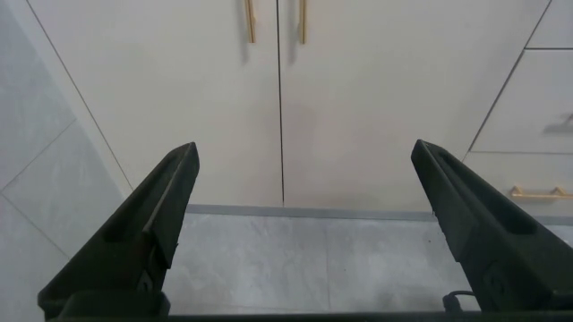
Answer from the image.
* **the double cabinet doors seen at 282,98 depth estimate:** 21.8 in
* **deeper object, the point at 124,45 vs the point at 357,158:** The point at 357,158
* **the point at 541,214 vs the point at 198,122 nearer camera:** The point at 198,122
